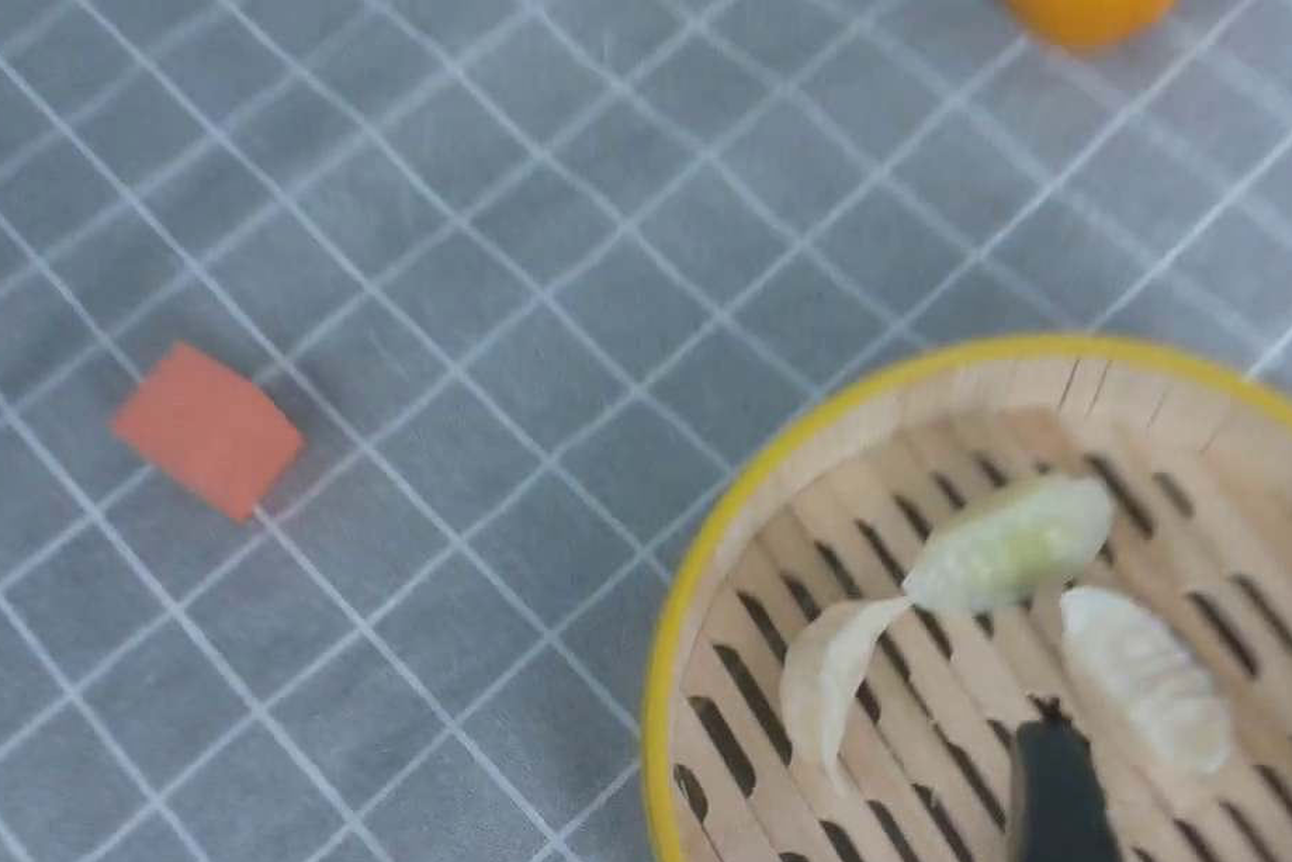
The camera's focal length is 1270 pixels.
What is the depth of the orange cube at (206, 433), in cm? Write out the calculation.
Real span ≈ 4.0 cm
Edge pixels: (172, 478), (247, 380)
Span in pixels = √((247 - 172)² + (478 - 380)²) = 123 px
Distance = focal length · real span / span in pixels = 1270 · 4.0 / 123 = 41.3 cm
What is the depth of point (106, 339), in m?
0.486
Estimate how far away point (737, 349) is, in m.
0.463
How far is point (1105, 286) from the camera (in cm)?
45.9
